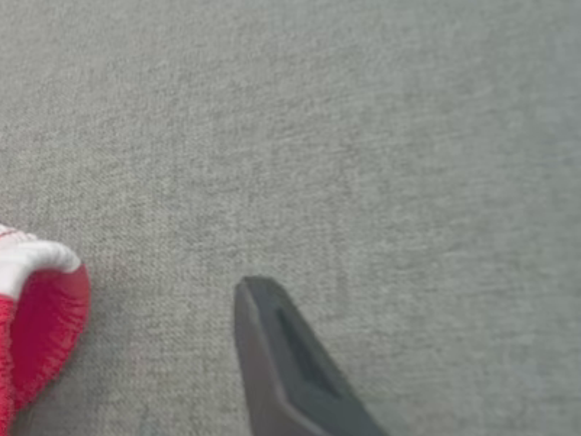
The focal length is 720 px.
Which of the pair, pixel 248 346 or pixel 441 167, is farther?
pixel 441 167

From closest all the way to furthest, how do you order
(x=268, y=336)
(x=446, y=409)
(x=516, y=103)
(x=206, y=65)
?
(x=268, y=336)
(x=446, y=409)
(x=516, y=103)
(x=206, y=65)

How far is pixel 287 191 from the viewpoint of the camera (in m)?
0.152

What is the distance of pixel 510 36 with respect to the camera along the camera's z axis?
157mm

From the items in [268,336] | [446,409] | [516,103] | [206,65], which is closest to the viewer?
[268,336]

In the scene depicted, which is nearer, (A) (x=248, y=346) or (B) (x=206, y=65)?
(A) (x=248, y=346)

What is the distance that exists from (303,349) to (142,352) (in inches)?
2.16

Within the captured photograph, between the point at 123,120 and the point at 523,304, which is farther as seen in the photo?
the point at 123,120

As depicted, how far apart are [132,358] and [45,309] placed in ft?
0.067

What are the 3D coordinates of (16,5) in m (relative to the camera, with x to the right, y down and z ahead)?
(-0.090, -0.072, 0.225)

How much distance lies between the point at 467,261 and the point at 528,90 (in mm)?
37

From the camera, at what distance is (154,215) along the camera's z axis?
158mm

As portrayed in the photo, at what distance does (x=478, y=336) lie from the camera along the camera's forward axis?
0.420ft

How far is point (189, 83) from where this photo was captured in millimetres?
177

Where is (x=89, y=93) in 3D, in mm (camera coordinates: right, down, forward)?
(-53, -34, 187)

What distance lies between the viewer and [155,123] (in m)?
0.173

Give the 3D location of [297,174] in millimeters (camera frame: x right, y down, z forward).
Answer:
(1, -9, 154)

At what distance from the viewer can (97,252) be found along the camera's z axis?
0.157 metres

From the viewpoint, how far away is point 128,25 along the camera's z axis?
198mm

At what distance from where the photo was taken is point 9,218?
0.171 meters

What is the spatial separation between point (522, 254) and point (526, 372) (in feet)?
0.066

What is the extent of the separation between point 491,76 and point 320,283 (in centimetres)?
5.3

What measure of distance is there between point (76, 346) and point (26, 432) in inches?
0.78
